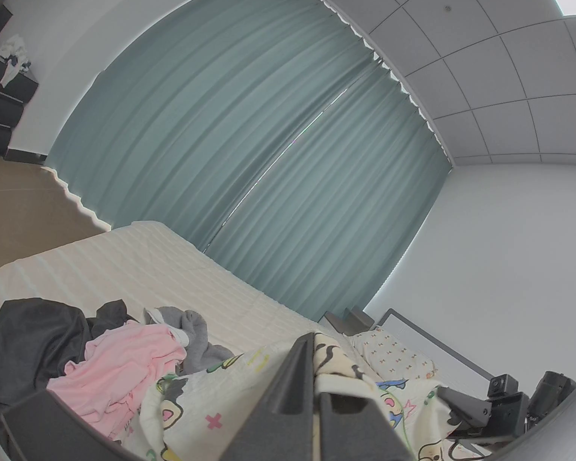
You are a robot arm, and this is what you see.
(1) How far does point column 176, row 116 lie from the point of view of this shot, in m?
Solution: Its depth is about 1.227 m.
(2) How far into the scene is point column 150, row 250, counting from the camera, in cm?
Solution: Roughly 75.2 cm from the viewpoint.
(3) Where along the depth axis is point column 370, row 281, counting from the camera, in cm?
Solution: 188.5 cm or so.
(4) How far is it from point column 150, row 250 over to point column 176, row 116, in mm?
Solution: Estimated: 1054 mm.
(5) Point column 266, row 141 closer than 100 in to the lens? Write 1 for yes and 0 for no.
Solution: 1
